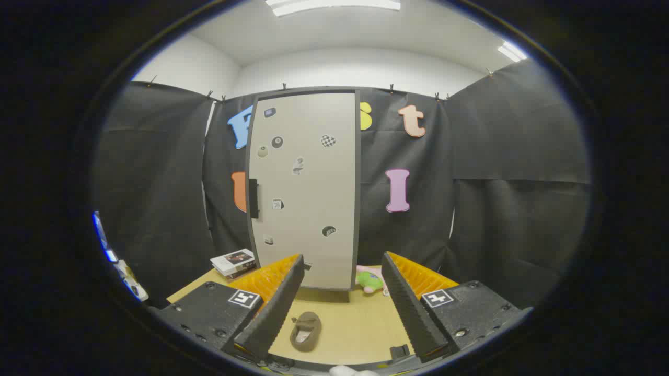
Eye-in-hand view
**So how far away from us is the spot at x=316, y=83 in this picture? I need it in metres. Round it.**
Approximately 1.07 m.

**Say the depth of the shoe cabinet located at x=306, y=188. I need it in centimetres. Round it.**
Approximately 53 cm.

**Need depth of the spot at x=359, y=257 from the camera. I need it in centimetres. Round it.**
114 cm from the camera.

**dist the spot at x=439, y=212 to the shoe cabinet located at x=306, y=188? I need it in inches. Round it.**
They're about 40 in apart.

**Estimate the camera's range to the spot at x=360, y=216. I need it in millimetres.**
1110 mm, roughly.

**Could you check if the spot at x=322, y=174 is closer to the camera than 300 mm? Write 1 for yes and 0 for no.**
0

